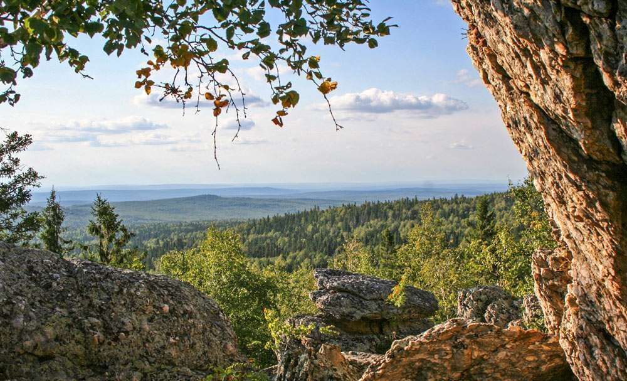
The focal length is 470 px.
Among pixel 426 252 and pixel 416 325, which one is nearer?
pixel 416 325

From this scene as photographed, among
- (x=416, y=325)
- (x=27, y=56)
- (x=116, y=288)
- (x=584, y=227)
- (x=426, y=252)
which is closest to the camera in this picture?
(x=27, y=56)

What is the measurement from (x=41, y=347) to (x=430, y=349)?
20.4 feet

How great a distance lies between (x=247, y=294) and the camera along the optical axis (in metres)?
29.0

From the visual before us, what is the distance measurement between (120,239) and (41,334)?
27.7 metres

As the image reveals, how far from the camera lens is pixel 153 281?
8562 millimetres

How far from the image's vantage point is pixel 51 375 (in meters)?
6.52

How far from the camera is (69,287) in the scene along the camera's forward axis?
782cm

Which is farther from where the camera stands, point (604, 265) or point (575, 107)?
point (604, 265)

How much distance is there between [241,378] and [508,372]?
477cm

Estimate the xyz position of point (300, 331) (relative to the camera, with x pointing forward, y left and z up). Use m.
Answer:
(11.95, 0.33, -3.60)

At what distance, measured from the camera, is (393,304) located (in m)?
22.8

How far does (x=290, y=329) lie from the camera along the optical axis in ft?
40.3

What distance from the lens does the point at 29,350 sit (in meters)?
6.62

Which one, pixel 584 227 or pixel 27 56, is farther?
pixel 584 227

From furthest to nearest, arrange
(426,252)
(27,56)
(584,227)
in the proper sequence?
(426,252) → (584,227) → (27,56)

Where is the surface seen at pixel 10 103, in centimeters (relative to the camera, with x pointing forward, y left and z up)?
(396, 258, 74)

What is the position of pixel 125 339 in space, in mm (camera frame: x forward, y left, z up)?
(7492, 3023, -2392)

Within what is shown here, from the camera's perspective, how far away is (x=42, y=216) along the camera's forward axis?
32.9 meters

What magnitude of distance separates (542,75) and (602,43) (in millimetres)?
672

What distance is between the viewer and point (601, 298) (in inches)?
224

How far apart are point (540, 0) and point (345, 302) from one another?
784 inches

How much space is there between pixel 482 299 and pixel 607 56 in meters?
14.9
